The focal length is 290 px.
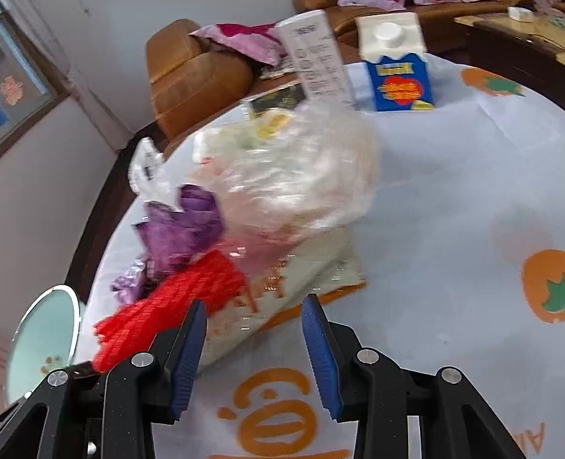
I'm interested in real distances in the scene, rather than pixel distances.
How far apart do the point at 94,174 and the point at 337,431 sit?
2.353 m

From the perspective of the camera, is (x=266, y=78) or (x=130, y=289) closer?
(x=130, y=289)

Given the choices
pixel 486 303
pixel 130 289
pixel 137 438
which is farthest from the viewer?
pixel 130 289

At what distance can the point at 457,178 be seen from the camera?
21.0 cm

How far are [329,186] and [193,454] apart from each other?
0.171 m

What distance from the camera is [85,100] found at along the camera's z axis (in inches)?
73.50

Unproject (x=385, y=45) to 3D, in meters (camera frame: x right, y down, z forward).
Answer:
(0.114, -0.192, 0.250)

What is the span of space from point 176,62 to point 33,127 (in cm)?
113.8

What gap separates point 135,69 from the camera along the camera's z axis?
2.054m

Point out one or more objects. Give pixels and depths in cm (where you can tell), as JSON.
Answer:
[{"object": "clear crinkly plastic bag", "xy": [302, 172]}, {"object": "tall white box", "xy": [316, 59], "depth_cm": 28.0}]

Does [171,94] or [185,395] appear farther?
[171,94]

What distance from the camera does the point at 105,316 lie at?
9.28 inches

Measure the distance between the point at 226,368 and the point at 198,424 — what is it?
0.142 ft

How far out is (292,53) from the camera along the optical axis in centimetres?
27.7

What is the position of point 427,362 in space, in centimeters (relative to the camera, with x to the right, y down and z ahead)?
(8.2, 7.2, 13.5)

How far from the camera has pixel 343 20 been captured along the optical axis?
4.800ft

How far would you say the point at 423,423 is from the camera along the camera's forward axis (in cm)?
6.3

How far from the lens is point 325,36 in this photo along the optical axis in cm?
26.0
